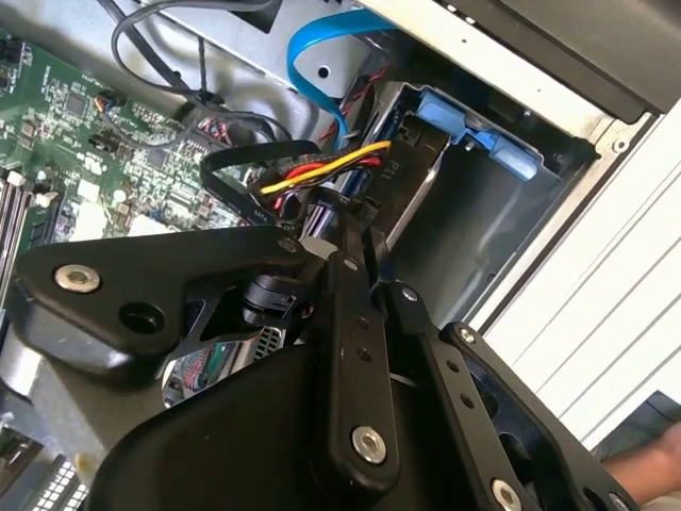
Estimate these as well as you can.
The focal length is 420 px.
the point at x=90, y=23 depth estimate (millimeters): 269
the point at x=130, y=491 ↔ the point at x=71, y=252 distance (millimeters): 43
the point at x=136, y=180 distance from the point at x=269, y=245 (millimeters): 233
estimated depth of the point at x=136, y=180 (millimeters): 297
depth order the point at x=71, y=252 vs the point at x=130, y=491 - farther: point at x=71, y=252
